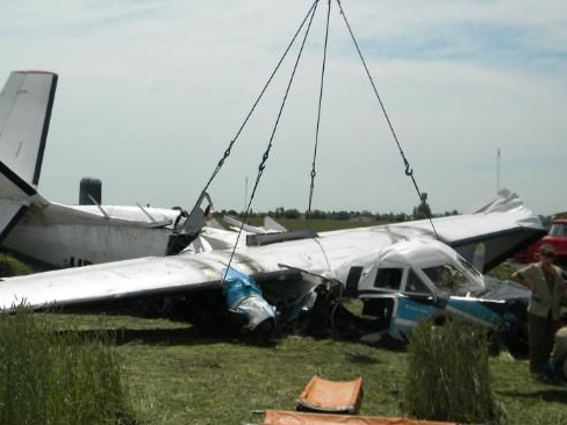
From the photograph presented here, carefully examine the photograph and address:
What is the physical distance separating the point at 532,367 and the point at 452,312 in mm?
1424

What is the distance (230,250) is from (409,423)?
968 centimetres

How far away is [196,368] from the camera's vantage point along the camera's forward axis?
975cm

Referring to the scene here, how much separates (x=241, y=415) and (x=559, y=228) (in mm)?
15629

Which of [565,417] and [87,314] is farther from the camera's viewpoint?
[87,314]

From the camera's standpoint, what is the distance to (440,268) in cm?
1183

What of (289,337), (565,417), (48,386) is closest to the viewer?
(48,386)

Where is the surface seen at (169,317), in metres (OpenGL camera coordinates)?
(-2.12, -1.95, -15.13)

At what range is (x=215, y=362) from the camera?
10191 millimetres

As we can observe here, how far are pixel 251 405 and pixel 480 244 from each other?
12.1 meters

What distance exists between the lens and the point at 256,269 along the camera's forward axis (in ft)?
45.3

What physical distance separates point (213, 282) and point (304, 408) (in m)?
5.59

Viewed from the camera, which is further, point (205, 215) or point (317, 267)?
point (205, 215)

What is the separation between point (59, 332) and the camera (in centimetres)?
695

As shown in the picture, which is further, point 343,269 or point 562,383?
point 343,269

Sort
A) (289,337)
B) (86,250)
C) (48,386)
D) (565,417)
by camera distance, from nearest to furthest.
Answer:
(48,386), (565,417), (289,337), (86,250)

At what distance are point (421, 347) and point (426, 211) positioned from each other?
7017 mm

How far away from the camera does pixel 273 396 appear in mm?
8156

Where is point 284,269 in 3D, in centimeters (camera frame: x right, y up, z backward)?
(1, -97, -1381)

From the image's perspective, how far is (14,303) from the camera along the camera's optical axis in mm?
10330

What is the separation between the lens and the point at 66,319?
45.5 ft

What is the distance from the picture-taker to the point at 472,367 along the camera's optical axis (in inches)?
284

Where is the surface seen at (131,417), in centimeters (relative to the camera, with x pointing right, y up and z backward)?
(-129, -174, -695)
